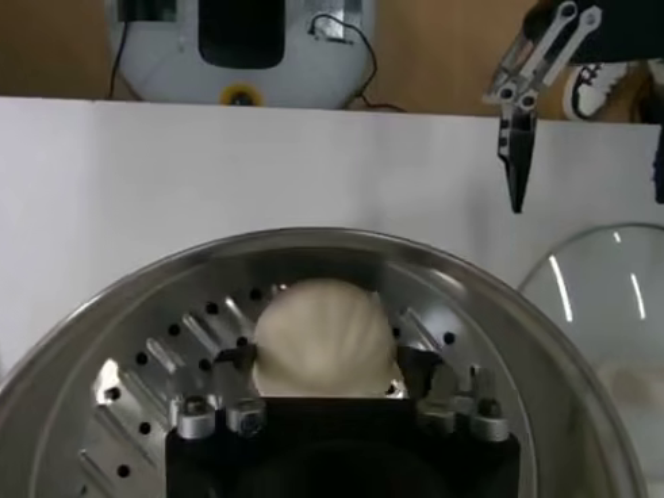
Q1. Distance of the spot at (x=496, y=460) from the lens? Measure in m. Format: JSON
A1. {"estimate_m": 0.135}

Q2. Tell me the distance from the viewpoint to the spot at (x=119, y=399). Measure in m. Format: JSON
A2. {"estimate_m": 0.249}

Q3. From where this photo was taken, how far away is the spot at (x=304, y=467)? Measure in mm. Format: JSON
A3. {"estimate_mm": 125}

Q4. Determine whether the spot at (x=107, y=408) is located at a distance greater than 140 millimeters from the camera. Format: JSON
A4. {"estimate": true}

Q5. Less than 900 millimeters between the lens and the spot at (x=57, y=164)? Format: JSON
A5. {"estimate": true}

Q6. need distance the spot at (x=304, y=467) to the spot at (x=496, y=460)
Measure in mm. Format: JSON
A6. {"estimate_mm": 58}

